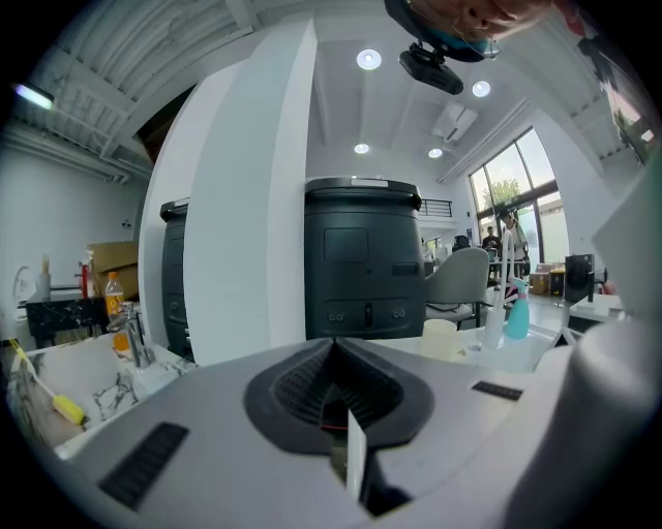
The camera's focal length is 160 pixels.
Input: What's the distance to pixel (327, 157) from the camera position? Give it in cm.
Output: Maybe 510.1 cm.
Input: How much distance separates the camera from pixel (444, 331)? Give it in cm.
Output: 30.6 cm or so.
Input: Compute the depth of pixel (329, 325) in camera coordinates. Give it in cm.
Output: 51.6 cm.
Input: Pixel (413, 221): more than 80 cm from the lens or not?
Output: No.
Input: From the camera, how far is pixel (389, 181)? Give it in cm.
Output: Close to 47.6 cm.
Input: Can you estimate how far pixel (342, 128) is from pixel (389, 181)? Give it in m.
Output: It's about 5.590 m.
